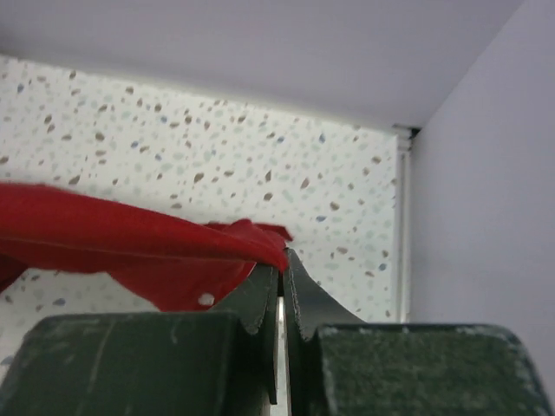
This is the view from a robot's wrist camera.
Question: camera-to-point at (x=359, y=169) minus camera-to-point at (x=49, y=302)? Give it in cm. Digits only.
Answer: 16.2

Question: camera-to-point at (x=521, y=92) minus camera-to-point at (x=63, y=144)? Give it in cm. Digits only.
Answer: -20.0

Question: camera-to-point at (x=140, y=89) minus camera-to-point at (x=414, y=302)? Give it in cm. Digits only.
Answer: 10.6

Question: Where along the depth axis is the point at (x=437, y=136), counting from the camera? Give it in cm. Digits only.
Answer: 68.5

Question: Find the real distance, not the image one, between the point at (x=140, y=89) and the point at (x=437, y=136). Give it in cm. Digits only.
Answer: 63.2

